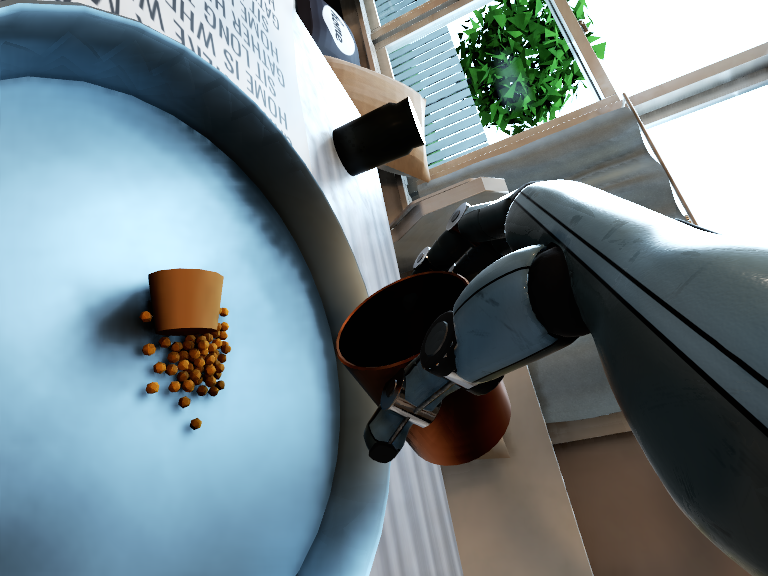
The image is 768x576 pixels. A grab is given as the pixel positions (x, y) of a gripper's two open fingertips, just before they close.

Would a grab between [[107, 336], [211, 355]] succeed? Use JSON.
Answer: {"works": false, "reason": "blocked"}

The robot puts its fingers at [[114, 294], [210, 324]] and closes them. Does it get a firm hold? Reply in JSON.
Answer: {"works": true}

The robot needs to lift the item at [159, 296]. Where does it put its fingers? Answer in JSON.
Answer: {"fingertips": [[167, 373], [168, 254]]}

